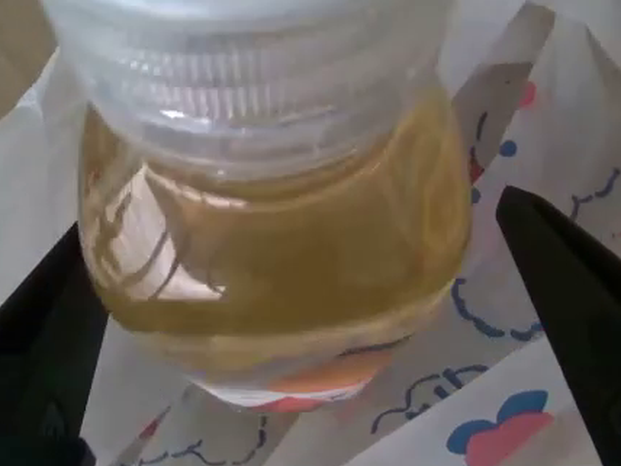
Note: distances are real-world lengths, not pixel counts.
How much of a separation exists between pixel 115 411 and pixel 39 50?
19.2 centimetres

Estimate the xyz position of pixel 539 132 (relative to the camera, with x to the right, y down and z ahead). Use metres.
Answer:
(0.083, -0.037, 0.180)

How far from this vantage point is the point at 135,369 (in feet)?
0.566

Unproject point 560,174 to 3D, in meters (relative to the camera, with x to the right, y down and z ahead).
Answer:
(0.090, -0.021, 0.179)

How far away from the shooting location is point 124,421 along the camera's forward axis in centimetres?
16.7

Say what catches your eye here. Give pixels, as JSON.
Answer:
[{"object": "bottle", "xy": [276, 262]}]

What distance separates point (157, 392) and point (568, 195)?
0.166 m

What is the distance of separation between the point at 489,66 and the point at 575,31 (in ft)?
0.097

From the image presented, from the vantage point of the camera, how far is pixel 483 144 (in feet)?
0.610

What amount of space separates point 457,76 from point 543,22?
34 millimetres

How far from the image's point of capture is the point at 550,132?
0.587ft

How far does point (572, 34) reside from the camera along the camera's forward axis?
17.6 centimetres

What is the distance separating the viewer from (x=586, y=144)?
0.174m

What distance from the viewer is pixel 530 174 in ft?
0.599

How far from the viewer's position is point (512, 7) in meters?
0.176
